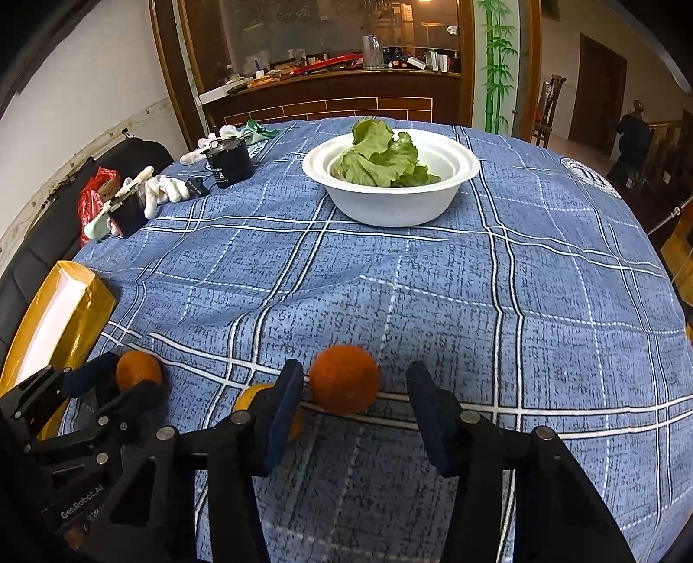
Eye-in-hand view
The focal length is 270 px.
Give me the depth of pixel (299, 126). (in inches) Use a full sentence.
From the lens, pixel (299, 126) is about 16.2 in away.
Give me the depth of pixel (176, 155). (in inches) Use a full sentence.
From the lens, pixel (176, 155) is about 47.7 in away.
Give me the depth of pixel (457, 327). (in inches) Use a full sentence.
From the lens, pixel (457, 327) is about 5.9 in away.
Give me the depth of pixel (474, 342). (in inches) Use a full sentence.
From the lens, pixel (474, 342) is about 5.7 in away.
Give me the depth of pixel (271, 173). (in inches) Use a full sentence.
From the lens, pixel (271, 173) is about 11.7 in away.
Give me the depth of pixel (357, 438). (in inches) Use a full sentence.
From the lens, pixel (357, 438) is about 4.7 in away.
